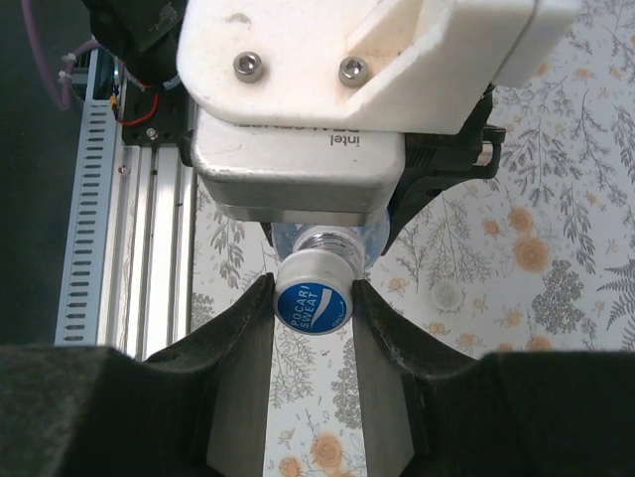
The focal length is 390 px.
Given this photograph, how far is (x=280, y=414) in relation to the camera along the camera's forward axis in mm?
386

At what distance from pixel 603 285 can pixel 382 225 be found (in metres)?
0.39

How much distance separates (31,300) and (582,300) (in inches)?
23.43

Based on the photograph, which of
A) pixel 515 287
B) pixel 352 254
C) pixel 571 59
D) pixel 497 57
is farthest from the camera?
pixel 571 59

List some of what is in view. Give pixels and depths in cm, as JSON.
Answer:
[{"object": "rail", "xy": [149, 247], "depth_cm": 42.5}, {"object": "cap", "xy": [314, 298], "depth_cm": 13.7}, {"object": "cloth", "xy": [557, 247], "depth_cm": 45.0}, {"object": "blue-labelled bottle", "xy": [372, 238], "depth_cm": 18.6}]

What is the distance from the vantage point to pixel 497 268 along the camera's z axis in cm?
43.9

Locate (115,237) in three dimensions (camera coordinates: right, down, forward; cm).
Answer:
(-22.0, 0.0, 41.9)

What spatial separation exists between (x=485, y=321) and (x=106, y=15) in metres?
0.47

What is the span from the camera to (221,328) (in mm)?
94

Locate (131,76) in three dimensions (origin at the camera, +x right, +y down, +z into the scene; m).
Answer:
(-0.217, -0.185, 0.446)

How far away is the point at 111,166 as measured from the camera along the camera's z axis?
439 millimetres

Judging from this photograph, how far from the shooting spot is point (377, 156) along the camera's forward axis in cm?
7.4

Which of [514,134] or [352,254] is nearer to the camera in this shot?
[352,254]

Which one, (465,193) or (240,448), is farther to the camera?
(465,193)

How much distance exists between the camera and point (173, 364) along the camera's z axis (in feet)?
0.23

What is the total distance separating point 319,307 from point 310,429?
296 mm

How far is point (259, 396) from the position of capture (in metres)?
0.11

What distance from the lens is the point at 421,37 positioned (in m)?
0.06
